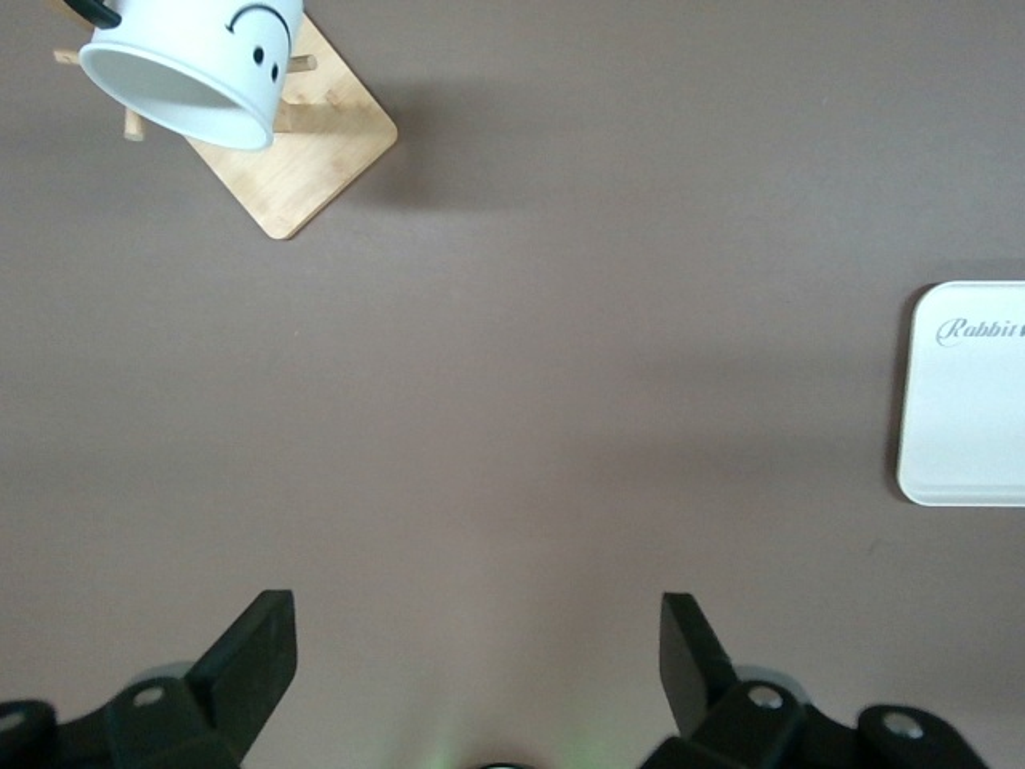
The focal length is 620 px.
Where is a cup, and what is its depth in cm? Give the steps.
Location: (197, 64)
Edges: (87, 75), (285, 75)
Size in the image = 285 - 87 = 198 px
Actual size ≈ 9.7 cm
Depth = focal length · actual size / size in the image = 620 · 9.7 / 198 = 30.4 cm
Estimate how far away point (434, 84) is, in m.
0.57
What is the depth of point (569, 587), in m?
0.65
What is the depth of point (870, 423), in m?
0.61
